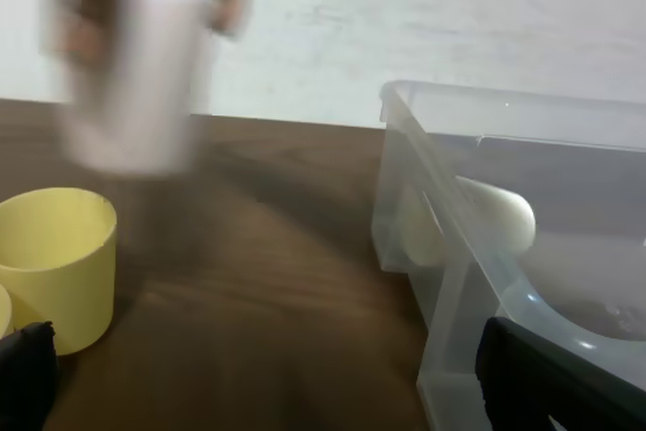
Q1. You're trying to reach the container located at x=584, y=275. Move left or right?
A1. right

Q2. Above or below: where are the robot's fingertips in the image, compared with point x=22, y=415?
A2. above

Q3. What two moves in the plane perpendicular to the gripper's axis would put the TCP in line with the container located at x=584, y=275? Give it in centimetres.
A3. 27.8 cm right, then 16.0 cm down

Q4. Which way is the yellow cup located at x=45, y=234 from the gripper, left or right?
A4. left

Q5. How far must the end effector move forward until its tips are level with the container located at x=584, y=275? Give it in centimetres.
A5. 23.3 cm

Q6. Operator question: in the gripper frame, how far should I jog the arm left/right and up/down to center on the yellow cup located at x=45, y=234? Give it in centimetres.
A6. 14.7 cm left, then 9.0 cm down

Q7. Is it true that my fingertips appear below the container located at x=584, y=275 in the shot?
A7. yes

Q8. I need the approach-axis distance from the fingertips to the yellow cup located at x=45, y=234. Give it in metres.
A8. 0.187 m

